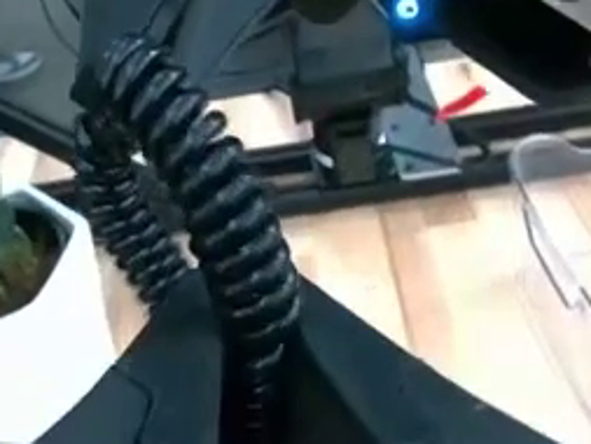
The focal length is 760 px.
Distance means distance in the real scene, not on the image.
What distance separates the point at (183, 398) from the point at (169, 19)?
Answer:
~5.6cm
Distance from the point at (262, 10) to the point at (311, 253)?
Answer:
~50.3cm
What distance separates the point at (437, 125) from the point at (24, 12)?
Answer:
~211.7cm
